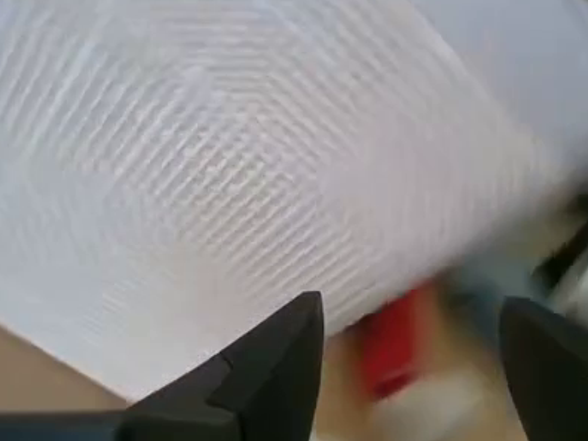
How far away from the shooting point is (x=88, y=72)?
12.8cm

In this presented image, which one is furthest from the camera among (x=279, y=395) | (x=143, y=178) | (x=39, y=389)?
(x=39, y=389)

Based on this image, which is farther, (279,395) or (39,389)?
(39,389)

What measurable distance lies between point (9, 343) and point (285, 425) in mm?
148

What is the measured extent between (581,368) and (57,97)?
13.4cm

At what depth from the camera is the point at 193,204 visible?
0.143m

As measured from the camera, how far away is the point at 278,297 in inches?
6.24

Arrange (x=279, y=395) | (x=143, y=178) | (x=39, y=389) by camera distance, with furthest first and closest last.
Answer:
(x=39, y=389) > (x=143, y=178) > (x=279, y=395)

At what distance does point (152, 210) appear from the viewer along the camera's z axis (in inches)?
5.79

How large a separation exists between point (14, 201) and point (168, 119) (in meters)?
0.057

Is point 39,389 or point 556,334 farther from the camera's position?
point 39,389

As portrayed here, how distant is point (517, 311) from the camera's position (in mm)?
90

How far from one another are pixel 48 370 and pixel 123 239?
7.0 centimetres

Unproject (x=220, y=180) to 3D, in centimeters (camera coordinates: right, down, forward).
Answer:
(-2.0, -1.1, 13.8)

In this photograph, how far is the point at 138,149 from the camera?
0.451 ft

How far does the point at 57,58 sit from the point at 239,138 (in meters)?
0.047

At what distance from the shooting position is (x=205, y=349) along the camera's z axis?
0.577 feet

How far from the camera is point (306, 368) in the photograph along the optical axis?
0.087 meters

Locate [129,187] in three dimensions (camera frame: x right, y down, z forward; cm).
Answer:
(-4.6, -0.9, 14.4)

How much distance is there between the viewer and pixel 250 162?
0.134 meters

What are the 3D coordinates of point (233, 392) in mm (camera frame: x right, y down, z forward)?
(-8, 22, 64)
